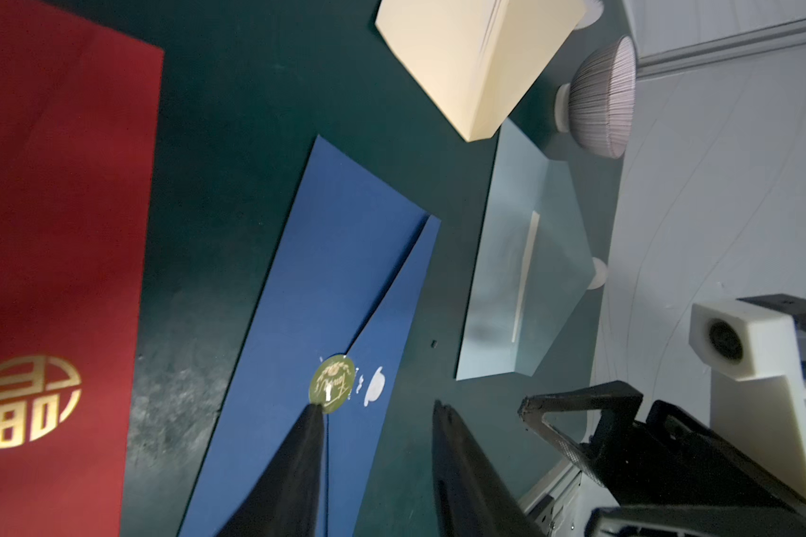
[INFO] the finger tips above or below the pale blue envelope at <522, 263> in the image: below
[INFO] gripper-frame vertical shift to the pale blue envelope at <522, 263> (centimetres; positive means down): 7.9
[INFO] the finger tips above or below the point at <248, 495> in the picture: above
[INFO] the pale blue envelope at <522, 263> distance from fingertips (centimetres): 27.7
